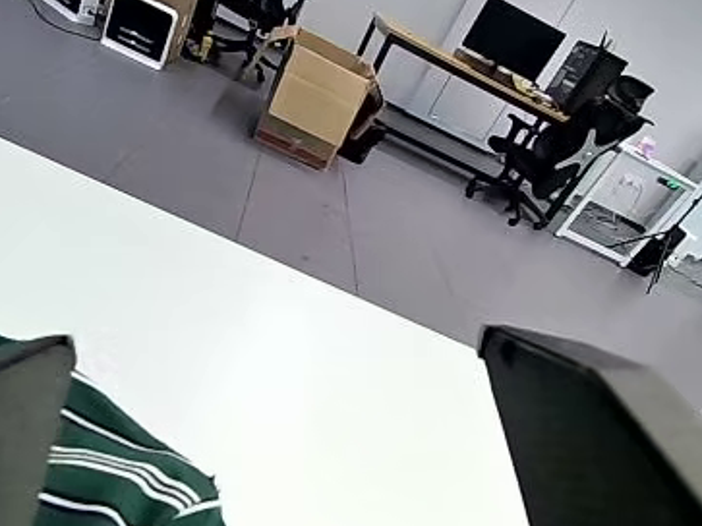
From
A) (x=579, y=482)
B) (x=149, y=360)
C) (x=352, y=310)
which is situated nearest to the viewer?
(x=579, y=482)

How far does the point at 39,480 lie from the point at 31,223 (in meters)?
0.310

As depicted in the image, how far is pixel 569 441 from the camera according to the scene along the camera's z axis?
79mm

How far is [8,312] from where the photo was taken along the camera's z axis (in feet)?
0.940

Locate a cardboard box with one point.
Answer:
[325,101]

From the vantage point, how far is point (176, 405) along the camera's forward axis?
29.3cm

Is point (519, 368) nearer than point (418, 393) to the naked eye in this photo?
Yes

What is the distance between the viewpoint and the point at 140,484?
237mm

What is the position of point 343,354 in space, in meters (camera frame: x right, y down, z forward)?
(-0.006, 0.063, 0.395)

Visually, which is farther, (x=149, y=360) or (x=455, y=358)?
(x=455, y=358)

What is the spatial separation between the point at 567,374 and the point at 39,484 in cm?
7.7

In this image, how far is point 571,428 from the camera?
79 millimetres

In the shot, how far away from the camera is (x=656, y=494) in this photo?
0.064 m

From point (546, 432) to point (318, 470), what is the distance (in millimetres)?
242

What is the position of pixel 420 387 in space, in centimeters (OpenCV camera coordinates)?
(4.8, 8.7, 41.0)

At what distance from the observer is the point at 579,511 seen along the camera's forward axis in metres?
0.075

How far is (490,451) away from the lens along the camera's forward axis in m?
0.395

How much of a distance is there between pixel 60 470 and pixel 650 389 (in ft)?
0.714
